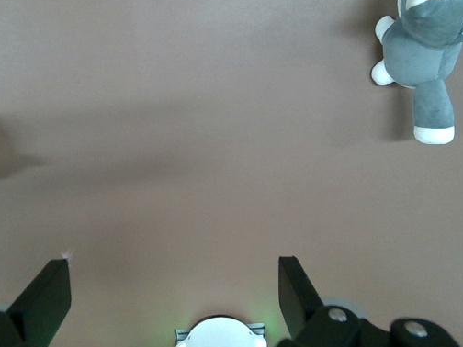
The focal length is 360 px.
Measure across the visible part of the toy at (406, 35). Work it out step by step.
True size ≈ 12.3 cm
Edge pixels: (376, 26), (459, 51)
Size in the image = √((459 - 376)² + (51 - 26)²) = 87 px
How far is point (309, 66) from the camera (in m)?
0.599
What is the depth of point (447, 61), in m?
0.510
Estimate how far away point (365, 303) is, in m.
0.708
